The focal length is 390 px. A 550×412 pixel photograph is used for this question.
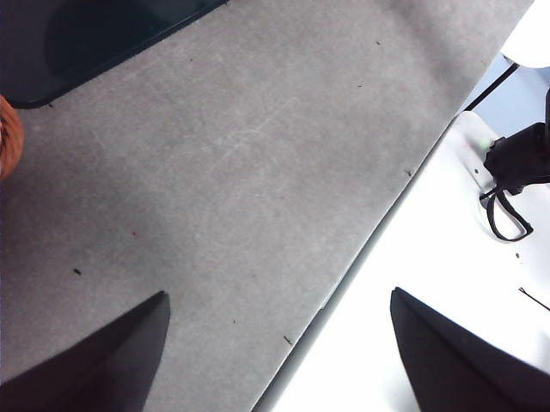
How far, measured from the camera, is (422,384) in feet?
0.327

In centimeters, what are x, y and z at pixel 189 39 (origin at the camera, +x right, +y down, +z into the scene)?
(-8.1, -14.9, 34.8)

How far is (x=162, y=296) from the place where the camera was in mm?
118

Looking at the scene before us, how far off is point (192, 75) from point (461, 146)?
321 mm

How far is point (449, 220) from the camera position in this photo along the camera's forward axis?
1.386 ft

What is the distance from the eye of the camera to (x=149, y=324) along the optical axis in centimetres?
10.4

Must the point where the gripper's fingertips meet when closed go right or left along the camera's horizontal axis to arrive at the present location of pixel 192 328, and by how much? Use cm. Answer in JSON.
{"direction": "left", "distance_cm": 6.5}

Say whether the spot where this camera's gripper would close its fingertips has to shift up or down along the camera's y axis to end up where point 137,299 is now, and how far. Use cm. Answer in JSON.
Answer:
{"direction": "down", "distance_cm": 3.5}

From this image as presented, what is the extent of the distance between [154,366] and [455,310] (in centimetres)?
35.5

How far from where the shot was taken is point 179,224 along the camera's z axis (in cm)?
29.6

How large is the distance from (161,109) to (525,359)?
44.0 centimetres

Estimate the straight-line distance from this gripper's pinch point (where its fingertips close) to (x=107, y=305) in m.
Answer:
0.184

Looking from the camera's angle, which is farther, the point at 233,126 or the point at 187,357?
the point at 233,126

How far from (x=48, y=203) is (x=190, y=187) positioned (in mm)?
97

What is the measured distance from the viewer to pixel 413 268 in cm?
38.2

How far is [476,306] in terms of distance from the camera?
0.404m

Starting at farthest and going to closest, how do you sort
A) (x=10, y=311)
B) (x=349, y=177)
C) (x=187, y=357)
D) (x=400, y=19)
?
(x=400, y=19) > (x=349, y=177) > (x=187, y=357) > (x=10, y=311)

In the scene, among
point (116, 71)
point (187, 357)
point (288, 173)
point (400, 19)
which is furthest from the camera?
point (400, 19)

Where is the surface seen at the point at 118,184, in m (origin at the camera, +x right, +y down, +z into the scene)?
(-0.119, -0.016, 0.286)

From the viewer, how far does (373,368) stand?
0.332 meters

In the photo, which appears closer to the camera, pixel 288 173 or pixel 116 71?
pixel 116 71

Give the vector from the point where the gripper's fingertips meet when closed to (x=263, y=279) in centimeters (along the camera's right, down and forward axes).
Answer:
(-1.5, 2.9, 19.0)

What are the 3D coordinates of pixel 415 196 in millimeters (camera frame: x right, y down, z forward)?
(141, -10, 411)

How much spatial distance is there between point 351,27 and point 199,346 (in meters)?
0.373

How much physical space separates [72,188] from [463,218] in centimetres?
38.3

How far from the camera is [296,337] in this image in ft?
1.019

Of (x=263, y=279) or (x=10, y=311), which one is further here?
(x=263, y=279)
